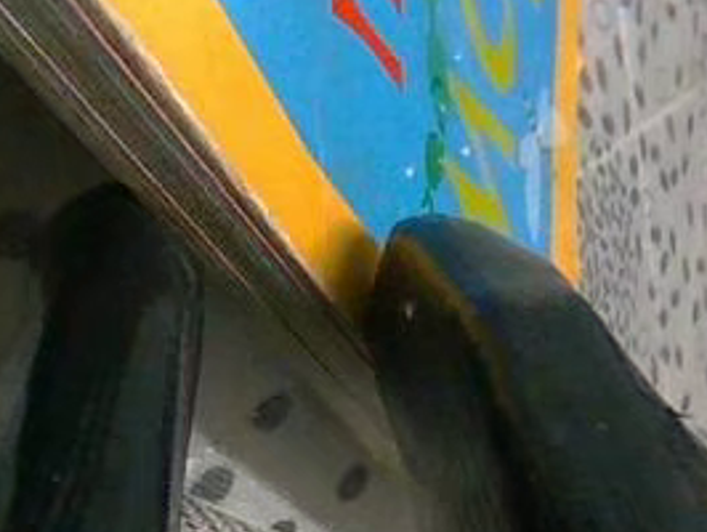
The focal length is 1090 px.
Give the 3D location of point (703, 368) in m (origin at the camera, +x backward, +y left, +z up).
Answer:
(-0.394, -0.119, -0.034)

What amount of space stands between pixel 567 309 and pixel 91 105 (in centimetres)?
3.8

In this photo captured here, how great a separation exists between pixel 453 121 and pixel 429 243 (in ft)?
0.21

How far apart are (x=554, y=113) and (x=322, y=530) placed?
0.294 ft

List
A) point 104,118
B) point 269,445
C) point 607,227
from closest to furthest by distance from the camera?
point 104,118 < point 269,445 < point 607,227

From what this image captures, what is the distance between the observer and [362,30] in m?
0.12

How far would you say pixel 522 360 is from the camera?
0.244 ft

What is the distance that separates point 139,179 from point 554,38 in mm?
140

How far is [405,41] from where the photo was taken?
0.447 feet

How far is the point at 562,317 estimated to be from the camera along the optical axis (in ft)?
0.26

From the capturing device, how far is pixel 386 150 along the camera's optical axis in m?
0.12

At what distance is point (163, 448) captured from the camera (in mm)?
70

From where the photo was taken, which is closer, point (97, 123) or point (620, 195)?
point (97, 123)

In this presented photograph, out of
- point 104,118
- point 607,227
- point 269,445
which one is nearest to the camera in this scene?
point 104,118

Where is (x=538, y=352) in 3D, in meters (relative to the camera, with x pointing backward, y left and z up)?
(-0.075, -0.012, -0.006)

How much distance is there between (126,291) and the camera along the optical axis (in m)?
0.08

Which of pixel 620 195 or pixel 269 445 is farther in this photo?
pixel 620 195

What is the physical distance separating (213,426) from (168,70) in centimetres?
7.0

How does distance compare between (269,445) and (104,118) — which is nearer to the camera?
(104,118)

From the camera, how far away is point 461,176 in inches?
5.85

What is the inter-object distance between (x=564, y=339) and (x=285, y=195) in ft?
0.10

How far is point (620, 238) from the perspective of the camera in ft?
1.03

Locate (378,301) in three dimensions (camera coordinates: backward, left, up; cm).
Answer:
(-9.5, -0.2, -0.3)
